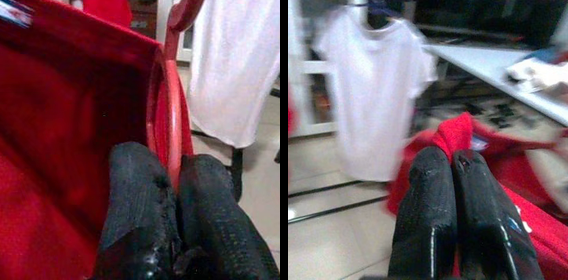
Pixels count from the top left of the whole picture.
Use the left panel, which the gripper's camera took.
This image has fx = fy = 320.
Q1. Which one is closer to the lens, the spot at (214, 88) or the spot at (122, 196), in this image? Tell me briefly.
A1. That's the spot at (122, 196).

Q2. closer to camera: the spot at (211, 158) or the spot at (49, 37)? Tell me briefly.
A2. I'd say the spot at (211, 158).

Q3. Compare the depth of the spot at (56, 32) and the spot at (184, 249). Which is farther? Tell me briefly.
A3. I think the spot at (56, 32).

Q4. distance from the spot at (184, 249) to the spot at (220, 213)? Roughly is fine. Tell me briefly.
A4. Approximately 1 cm.

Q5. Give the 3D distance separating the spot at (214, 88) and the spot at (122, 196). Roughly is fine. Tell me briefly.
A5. Straight line: 90 cm.

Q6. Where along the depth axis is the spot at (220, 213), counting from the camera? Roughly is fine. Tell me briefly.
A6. Maybe 7 cm.

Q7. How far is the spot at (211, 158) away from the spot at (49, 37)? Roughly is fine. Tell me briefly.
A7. Somewhere around 10 cm.

